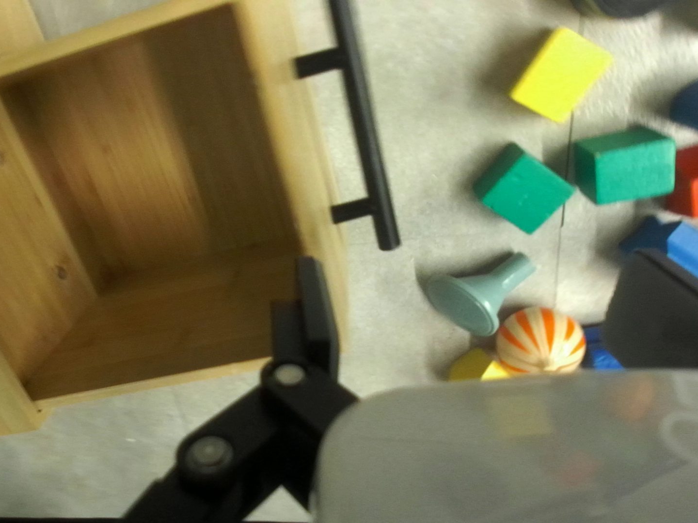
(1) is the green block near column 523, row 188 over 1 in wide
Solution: yes
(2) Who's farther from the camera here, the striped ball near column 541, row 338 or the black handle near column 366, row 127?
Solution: striped ball
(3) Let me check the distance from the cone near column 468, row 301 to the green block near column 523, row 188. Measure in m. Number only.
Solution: 0.078
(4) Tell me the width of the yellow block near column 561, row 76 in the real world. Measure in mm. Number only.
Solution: 34
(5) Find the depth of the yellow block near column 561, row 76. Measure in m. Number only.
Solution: 0.270
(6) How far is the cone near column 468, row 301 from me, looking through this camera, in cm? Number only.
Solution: 33.8
